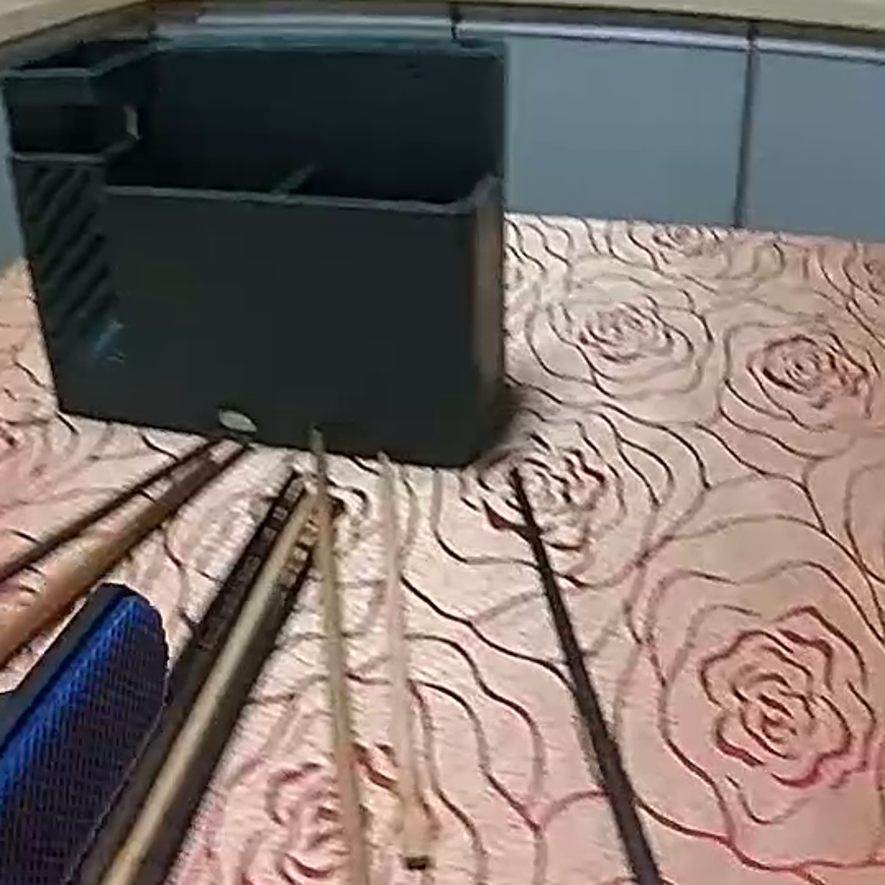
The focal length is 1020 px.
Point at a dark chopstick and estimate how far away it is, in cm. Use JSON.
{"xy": [158, 861], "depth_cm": 22.5}
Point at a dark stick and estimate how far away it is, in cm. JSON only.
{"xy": [586, 698], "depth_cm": 29.8}
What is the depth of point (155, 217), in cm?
38.4
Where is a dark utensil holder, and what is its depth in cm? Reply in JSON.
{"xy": [258, 232], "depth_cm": 37.9}
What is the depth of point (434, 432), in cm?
40.9
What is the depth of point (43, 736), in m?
0.08
